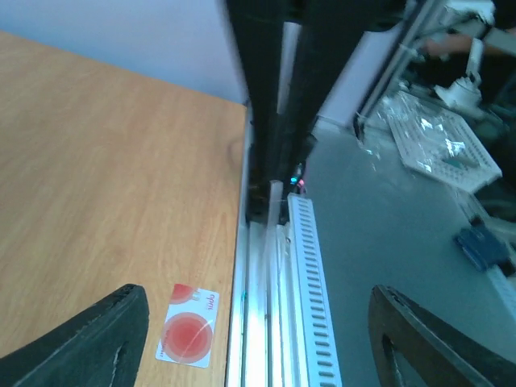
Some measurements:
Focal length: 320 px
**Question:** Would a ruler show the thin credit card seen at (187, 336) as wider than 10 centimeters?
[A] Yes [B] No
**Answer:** B

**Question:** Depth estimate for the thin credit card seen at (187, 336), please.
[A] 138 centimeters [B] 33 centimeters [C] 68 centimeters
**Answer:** B

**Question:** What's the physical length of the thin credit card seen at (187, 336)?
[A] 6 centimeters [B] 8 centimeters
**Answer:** B

